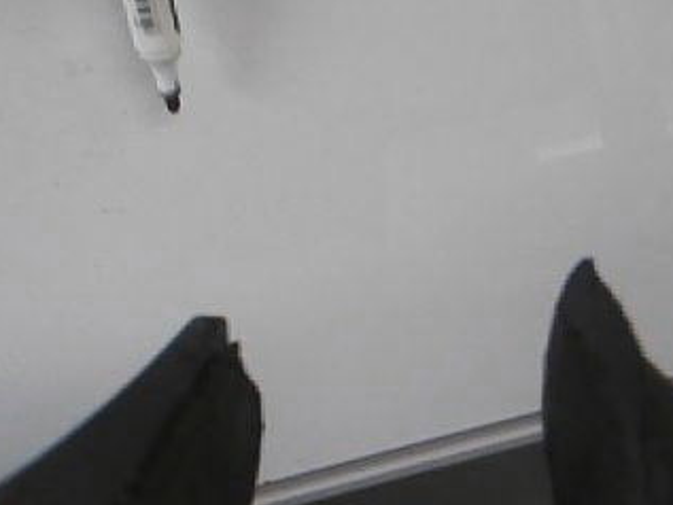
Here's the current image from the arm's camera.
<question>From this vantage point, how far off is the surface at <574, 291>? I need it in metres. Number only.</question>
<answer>0.12</answer>
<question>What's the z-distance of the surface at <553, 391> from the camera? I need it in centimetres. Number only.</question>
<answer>12</answer>
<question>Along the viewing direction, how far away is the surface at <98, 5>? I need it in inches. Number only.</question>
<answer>13</answer>
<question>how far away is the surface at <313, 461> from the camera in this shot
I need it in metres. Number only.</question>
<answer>0.47</answer>
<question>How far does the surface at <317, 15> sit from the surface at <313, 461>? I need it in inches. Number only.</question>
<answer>8</answer>
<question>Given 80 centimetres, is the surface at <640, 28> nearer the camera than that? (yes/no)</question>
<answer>yes</answer>
